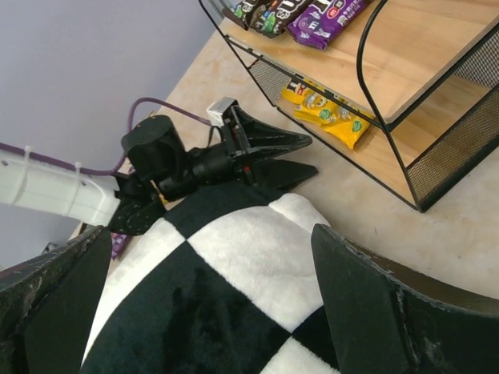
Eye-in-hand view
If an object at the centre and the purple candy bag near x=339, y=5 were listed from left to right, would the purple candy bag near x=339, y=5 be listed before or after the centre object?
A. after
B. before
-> A
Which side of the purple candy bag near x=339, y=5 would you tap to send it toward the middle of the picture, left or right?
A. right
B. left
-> A
